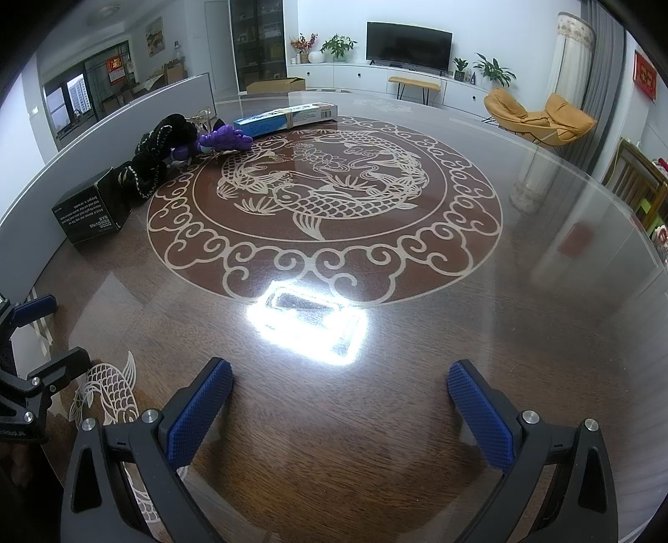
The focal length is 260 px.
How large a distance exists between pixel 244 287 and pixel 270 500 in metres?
0.115

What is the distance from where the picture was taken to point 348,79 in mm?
2143

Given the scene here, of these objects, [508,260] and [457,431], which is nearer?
[457,431]

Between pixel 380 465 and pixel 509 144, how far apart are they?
1.608ft

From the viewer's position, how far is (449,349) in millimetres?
121

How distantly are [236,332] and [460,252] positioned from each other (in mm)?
150

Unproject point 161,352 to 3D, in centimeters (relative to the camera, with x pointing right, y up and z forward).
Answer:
(-10.0, -3.7, 11.8)

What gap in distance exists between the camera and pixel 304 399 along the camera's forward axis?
0.354ft

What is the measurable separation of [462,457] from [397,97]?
2.954 metres

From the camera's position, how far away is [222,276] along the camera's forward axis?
149 millimetres

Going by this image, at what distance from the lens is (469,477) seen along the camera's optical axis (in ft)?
0.268

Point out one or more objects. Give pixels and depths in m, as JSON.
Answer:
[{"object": "large carp medallion", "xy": [326, 188], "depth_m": 0.204}]

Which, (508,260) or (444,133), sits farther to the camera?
(444,133)

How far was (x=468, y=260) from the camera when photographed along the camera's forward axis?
0.157 m

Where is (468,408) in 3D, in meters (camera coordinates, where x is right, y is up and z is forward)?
(0.052, -0.048, 0.085)

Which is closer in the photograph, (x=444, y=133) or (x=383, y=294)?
(x=383, y=294)

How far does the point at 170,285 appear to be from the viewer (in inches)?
5.71

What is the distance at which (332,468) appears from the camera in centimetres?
8.9
